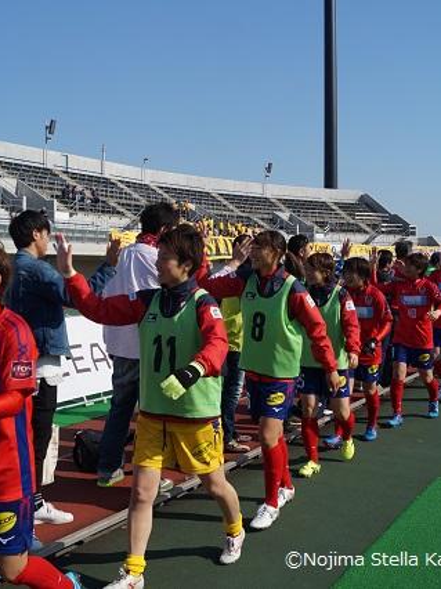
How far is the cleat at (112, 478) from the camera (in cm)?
438.4
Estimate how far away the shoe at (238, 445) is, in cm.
514.7
